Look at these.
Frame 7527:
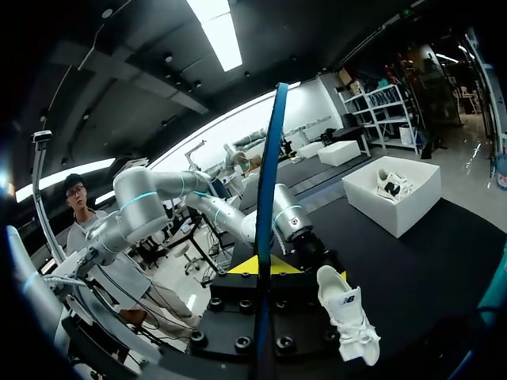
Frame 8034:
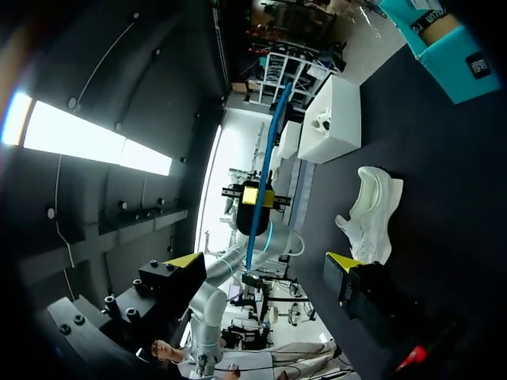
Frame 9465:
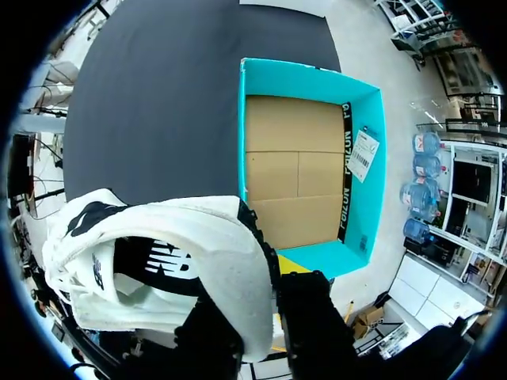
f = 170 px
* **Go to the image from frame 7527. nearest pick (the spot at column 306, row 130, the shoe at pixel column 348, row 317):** the shoe at pixel column 348, row 317
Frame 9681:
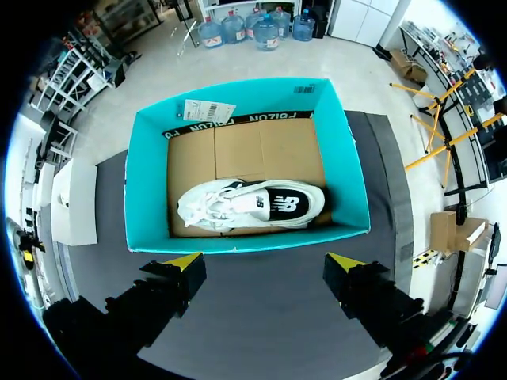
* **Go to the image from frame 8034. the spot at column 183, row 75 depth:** 2.85m
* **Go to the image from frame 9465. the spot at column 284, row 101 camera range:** 0.35m
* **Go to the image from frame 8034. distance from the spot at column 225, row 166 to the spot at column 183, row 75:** 2.94m
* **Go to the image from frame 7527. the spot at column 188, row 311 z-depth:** 1.17m
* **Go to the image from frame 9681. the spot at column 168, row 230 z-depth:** 0.35m
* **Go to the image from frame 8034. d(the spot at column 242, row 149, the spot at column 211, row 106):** 1.84m
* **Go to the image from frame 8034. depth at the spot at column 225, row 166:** 4.83m
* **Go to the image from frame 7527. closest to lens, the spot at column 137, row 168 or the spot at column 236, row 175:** the spot at column 137, row 168
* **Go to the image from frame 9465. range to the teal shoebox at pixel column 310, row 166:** 0.40m
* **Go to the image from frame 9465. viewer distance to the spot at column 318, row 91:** 0.30m
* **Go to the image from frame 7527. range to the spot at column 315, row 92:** 4.11m
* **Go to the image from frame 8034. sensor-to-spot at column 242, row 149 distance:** 4.81m
